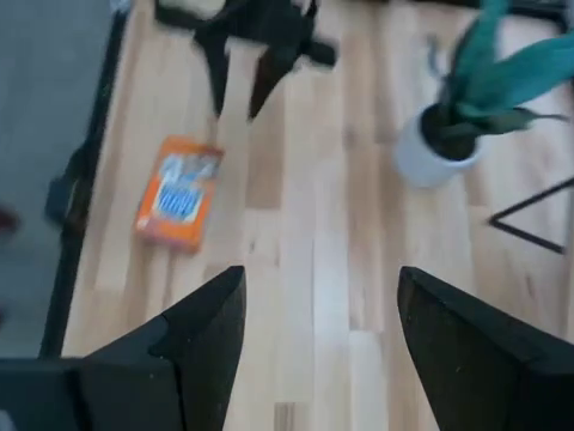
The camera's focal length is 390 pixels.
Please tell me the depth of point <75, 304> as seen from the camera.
About 42.5 centimeters

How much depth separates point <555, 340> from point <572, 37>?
About 32.8 centimeters

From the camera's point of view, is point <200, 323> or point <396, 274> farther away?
Point <396, 274>

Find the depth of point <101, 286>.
About 43.5 centimeters

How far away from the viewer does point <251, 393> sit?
About 42.3 centimeters

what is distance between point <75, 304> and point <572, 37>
About 59.7 centimeters

